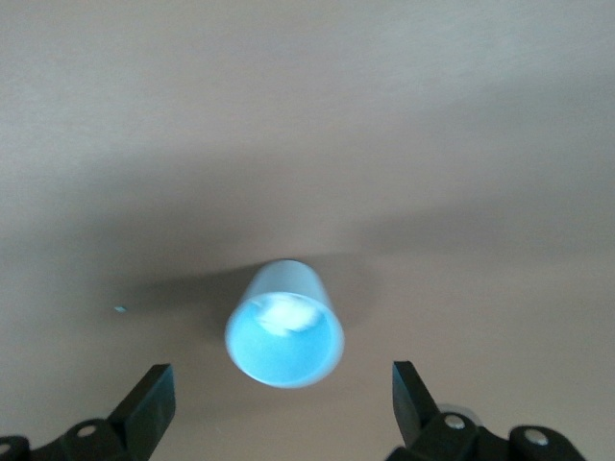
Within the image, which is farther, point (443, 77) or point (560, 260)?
point (560, 260)

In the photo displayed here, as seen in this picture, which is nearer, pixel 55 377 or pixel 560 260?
pixel 560 260

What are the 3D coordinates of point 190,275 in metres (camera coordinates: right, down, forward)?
(-0.105, 0.038, 0.326)

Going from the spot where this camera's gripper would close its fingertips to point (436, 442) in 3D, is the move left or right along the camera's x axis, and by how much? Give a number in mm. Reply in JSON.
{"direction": "right", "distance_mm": 44}

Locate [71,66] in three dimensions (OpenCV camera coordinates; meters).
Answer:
(-0.174, -0.121, 0.270)

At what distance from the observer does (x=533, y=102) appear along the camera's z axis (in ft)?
0.94

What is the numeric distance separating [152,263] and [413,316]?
0.790ft

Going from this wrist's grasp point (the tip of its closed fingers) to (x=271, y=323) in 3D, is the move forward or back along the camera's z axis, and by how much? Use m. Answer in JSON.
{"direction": "forward", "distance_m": 0.143}

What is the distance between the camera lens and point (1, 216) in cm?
30.5

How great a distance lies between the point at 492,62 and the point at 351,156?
12.5 centimetres

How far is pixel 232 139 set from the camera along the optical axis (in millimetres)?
290

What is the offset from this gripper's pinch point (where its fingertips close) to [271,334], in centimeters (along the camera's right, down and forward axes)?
(-2.0, 2.3, 13.7)

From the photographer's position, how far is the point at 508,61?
0.28m

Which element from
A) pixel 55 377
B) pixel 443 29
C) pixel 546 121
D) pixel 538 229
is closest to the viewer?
pixel 443 29

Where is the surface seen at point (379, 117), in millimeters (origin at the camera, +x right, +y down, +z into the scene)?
(54, -89, 288)

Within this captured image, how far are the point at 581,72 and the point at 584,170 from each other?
77mm

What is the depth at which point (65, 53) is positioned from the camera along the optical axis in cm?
26.7

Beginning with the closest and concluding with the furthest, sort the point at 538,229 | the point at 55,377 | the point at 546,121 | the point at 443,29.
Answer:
the point at 443,29
the point at 546,121
the point at 538,229
the point at 55,377

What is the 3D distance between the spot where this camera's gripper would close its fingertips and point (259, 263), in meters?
0.17

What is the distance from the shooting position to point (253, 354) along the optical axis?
0.887 ft

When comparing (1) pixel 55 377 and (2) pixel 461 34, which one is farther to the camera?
(1) pixel 55 377

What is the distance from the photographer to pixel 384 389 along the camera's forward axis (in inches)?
14.74

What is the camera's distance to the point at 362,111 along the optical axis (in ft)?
0.94

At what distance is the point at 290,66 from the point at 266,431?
35.4cm

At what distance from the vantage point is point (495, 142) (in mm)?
296

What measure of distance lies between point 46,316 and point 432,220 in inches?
14.04

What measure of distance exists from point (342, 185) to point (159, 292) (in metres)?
0.19
